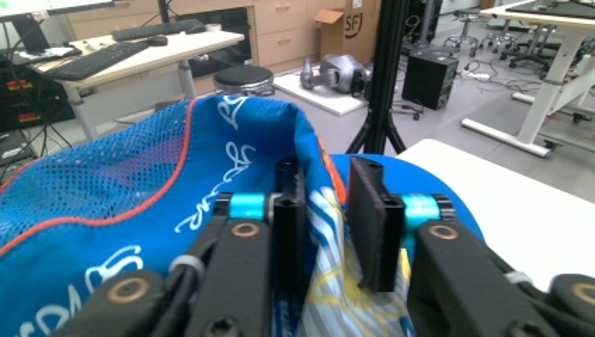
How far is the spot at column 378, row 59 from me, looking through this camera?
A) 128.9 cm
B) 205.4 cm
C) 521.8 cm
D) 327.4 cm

A)

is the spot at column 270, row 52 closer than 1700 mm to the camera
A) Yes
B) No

B)

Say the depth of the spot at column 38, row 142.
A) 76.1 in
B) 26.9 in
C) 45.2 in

A)

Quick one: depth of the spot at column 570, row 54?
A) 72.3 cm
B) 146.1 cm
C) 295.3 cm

B)

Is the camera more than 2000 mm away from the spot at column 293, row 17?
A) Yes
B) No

A)

